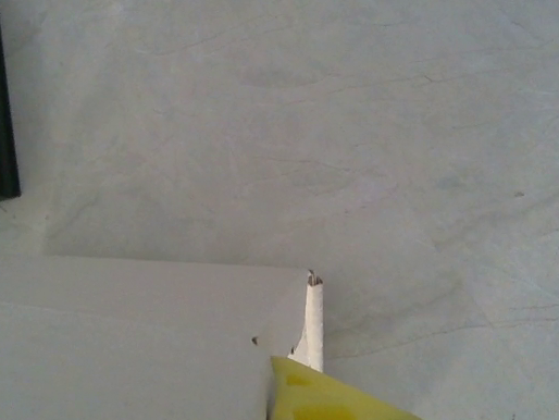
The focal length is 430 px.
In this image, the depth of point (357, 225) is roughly 237 mm.
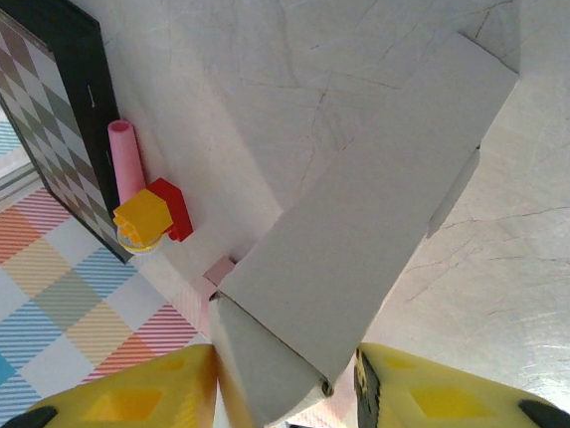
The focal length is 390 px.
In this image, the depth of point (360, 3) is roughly 157 mm.
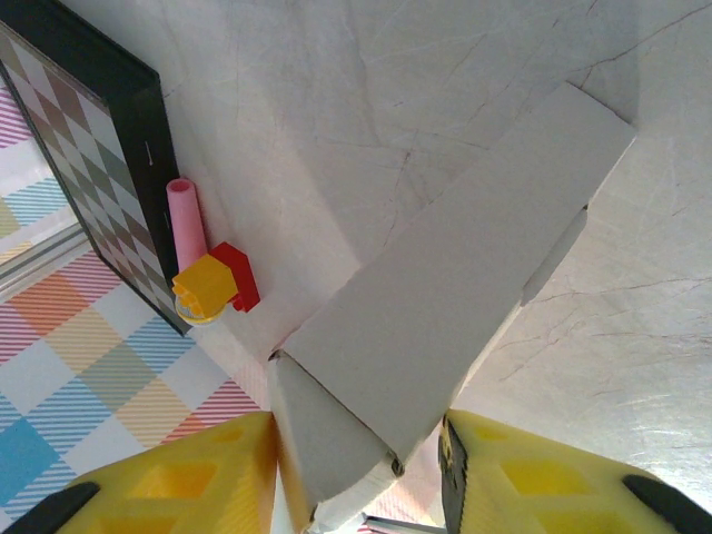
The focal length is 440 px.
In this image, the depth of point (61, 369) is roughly 712 mm.
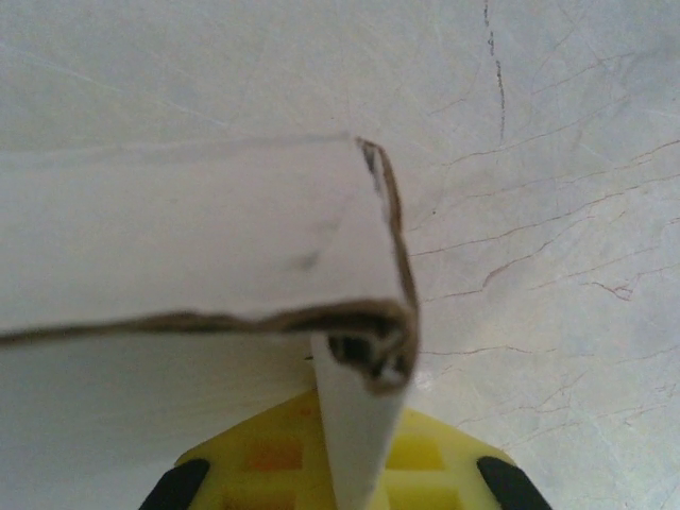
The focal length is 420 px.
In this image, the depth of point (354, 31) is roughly 116 mm.
